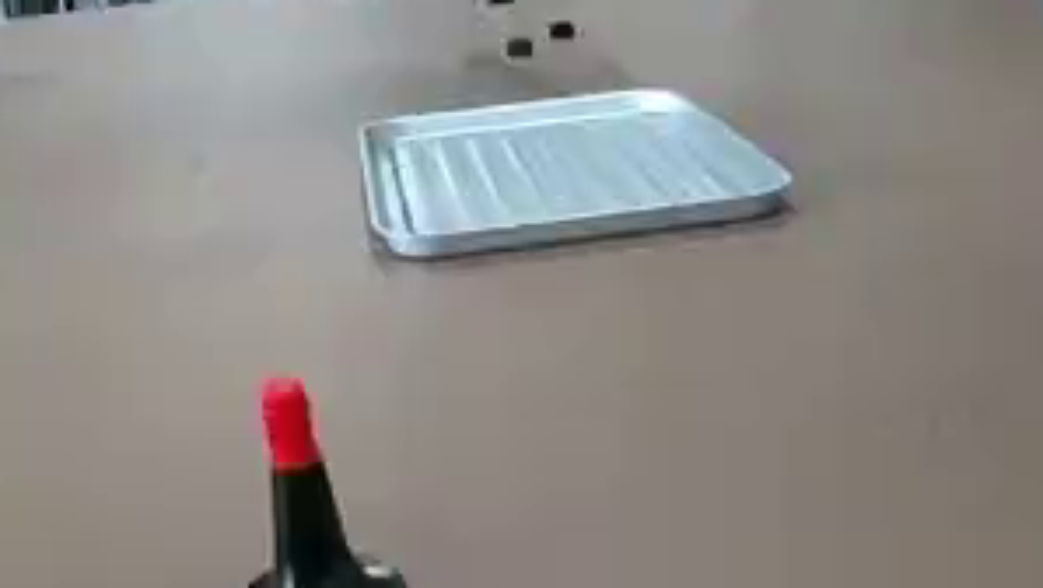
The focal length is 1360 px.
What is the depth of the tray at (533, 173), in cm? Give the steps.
Real size: about 20.1 cm
Opposite edges: (365, 194), (751, 146)
Size in pixels = sqrt((751 - 365)^2 + (194 - 146)^2) = 389 px
Distance = focal length * real size / size in pixels = 1360 * 20.1 / 389 = 70.3 cm
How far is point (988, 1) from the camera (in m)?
1.13
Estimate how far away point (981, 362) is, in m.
0.45
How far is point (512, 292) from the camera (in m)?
0.56
